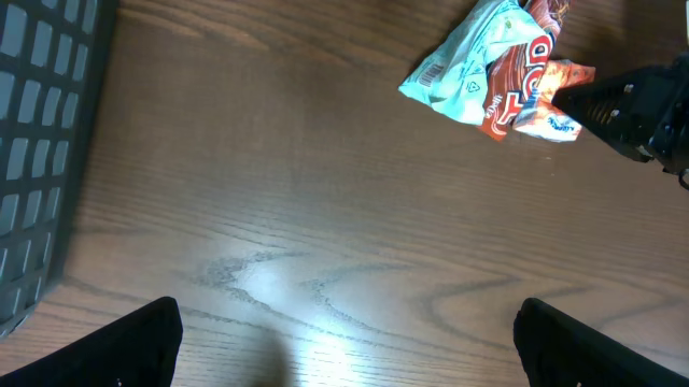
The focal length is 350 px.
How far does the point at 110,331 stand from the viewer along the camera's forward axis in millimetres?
72

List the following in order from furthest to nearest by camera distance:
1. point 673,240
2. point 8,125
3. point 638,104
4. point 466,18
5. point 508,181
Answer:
point 673,240, point 508,181, point 466,18, point 638,104, point 8,125

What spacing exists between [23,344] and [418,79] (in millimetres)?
431

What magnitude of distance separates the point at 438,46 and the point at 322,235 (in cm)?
21.2

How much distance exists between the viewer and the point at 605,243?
0.37m

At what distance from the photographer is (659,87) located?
23.7cm

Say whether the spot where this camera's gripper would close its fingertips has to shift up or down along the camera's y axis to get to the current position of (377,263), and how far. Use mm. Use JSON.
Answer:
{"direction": "down", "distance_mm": 35}

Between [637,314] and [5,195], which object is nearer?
[5,195]

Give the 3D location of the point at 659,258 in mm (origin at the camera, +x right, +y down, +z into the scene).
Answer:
(339, 70, 376)

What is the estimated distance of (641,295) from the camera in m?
0.38

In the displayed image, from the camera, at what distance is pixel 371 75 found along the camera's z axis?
328mm

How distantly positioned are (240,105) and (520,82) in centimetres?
24.9

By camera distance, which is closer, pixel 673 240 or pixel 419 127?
pixel 419 127

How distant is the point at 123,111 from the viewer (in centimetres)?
30.7

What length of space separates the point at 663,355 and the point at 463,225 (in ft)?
0.92

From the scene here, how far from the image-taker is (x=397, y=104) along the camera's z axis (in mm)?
333

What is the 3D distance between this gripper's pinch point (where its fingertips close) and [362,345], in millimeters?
281

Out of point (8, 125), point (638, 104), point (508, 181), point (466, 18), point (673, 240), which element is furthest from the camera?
point (673, 240)

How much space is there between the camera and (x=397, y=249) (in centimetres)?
34.5

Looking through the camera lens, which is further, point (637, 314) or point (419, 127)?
point (637, 314)

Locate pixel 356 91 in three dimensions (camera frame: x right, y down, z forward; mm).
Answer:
(9, -96, 327)

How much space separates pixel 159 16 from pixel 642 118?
390 mm

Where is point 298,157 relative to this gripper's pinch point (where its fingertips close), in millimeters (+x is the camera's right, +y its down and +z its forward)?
(-45, -68, 232)

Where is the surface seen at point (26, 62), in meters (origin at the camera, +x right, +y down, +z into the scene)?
(-0.186, -0.076, 0.201)

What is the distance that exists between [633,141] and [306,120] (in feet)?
0.84

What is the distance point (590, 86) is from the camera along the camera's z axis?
0.968ft

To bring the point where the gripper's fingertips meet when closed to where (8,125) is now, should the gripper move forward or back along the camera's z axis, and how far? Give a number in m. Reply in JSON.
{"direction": "forward", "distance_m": 0.103}
